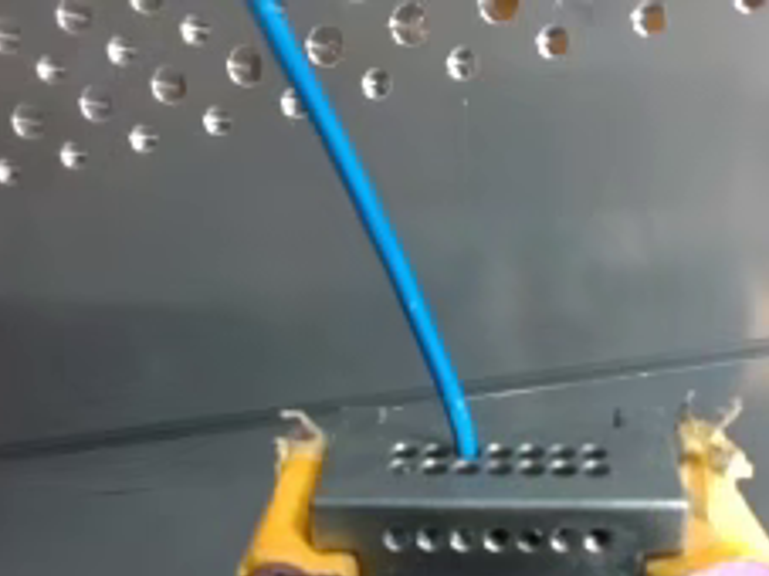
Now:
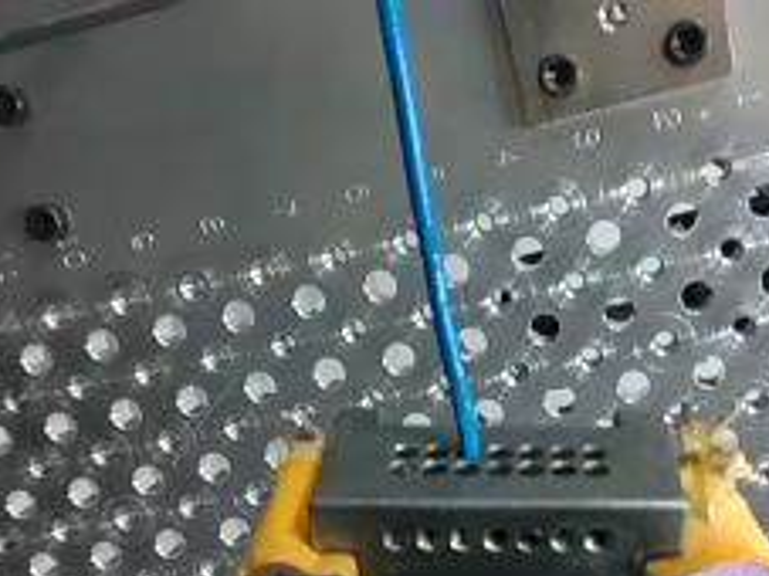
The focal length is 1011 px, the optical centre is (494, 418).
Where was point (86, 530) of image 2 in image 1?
out of view
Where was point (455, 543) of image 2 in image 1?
moved
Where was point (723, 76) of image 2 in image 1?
out of view
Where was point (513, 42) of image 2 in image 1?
out of view
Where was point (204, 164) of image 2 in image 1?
out of view
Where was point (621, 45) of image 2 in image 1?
out of view
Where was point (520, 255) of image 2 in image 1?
out of view
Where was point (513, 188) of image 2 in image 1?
out of view
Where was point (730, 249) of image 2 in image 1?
out of view
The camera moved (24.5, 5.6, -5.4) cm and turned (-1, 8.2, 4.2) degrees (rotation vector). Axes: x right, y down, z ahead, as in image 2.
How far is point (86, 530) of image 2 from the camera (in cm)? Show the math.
Same point in image 1: out of view, so can't triangulate
Depth by eye: about 29.9 cm
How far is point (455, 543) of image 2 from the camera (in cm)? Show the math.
Same point in image 1: it moved, so can't triangulate
Depth by eye: about 11.9 cm
